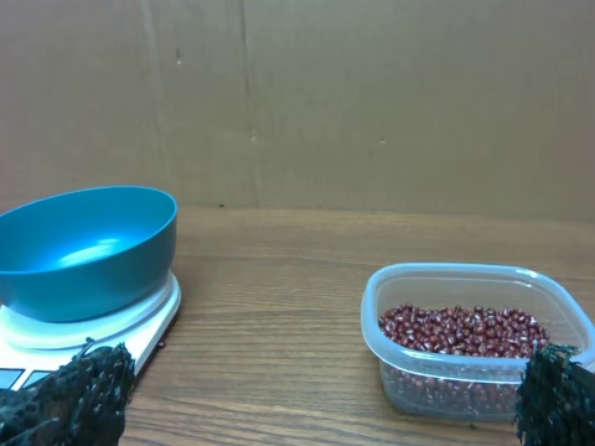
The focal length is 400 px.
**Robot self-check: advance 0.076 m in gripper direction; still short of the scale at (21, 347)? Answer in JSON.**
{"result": true}

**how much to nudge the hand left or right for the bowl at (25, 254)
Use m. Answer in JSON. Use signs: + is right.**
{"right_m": -0.294}

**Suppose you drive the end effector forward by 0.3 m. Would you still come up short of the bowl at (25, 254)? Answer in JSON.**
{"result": false}

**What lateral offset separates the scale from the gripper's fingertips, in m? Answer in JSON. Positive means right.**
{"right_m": -0.250}

